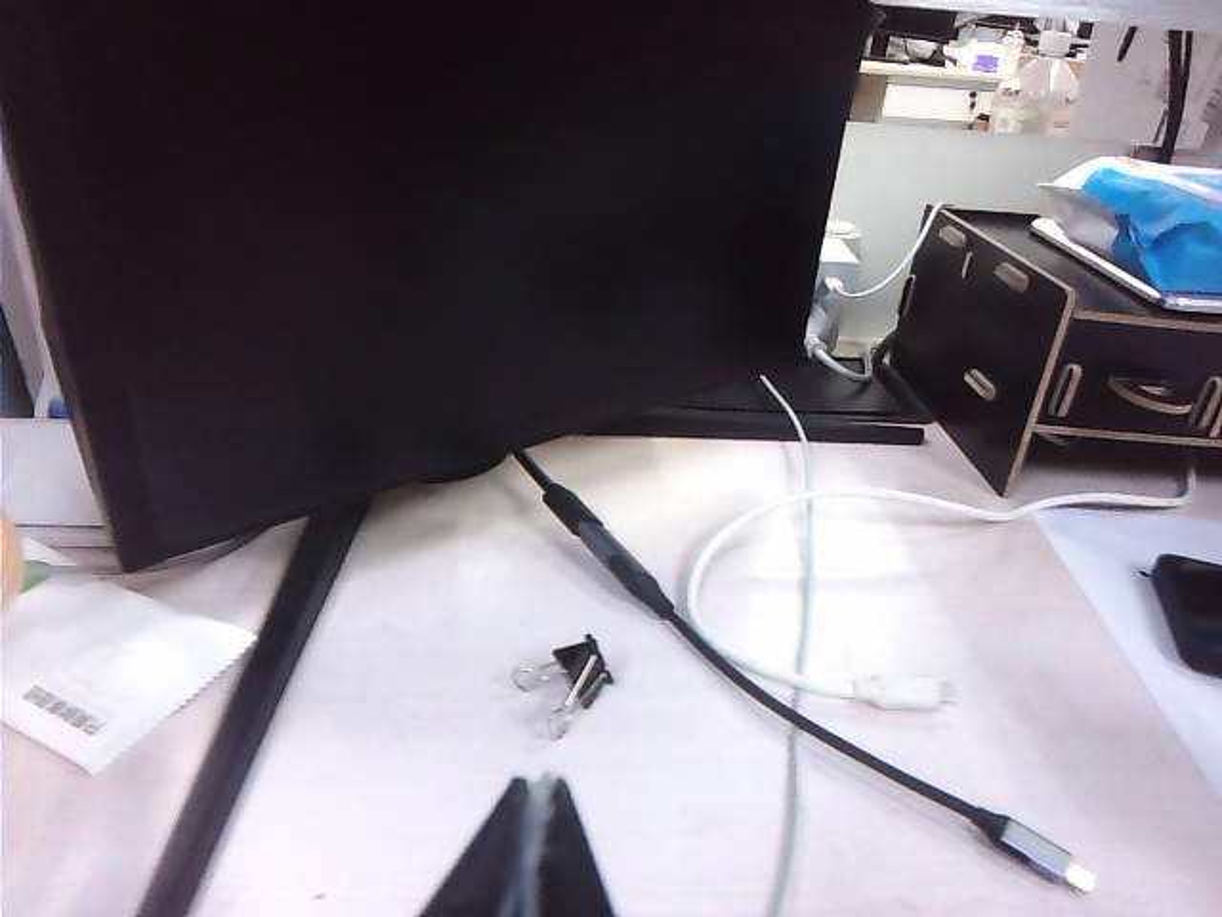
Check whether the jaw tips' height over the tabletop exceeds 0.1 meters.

yep

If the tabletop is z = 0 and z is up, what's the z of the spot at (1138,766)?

0.000 meters

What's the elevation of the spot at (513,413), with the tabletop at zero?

0.065 meters

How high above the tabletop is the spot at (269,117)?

0.194 meters

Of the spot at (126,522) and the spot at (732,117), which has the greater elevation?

the spot at (732,117)

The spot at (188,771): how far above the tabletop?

0.000 meters

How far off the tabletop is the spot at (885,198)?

0.118 meters

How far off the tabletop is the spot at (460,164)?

0.177 meters

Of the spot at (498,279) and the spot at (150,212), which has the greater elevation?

the spot at (150,212)

